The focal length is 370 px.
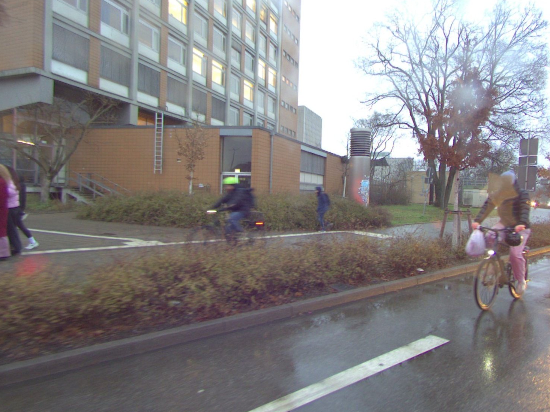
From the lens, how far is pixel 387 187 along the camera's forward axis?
4211cm

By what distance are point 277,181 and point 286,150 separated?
7.68 feet

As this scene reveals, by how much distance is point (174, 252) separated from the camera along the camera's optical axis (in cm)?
572

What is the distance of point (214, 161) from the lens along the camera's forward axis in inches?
886

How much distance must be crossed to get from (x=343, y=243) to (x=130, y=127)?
2083cm

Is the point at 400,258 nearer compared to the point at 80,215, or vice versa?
the point at 400,258

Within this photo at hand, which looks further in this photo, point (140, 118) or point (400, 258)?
point (140, 118)

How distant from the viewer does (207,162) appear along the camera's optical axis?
22652mm

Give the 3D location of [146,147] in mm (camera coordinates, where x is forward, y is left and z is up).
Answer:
(23873, 8135, 3613)

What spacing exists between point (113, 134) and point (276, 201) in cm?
1522

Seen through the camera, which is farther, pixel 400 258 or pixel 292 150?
pixel 292 150

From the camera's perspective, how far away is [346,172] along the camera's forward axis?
21.2 meters

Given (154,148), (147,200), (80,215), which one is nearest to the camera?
(147,200)

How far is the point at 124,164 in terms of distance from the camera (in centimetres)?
2446

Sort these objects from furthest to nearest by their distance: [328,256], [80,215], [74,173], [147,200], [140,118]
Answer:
[140,118] → [74,173] → [80,215] → [147,200] → [328,256]

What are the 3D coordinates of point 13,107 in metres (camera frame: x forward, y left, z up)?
(22.58, 15.53, 5.64)

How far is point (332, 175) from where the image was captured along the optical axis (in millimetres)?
33902

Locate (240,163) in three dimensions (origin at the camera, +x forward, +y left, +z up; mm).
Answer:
(25188, 2297, 2795)

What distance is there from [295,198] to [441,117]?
697cm

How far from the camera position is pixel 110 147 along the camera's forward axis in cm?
2474

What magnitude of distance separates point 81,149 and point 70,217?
429 inches

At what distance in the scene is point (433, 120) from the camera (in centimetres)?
955

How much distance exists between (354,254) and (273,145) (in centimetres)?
1746
